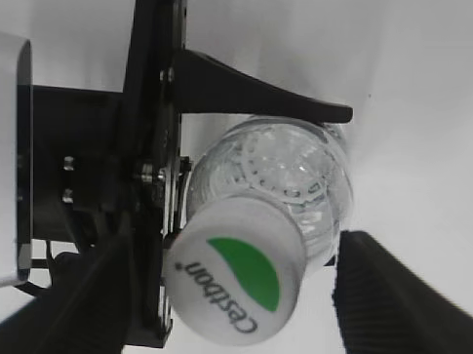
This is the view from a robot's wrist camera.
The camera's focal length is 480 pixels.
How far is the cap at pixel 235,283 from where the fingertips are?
1.7 cm
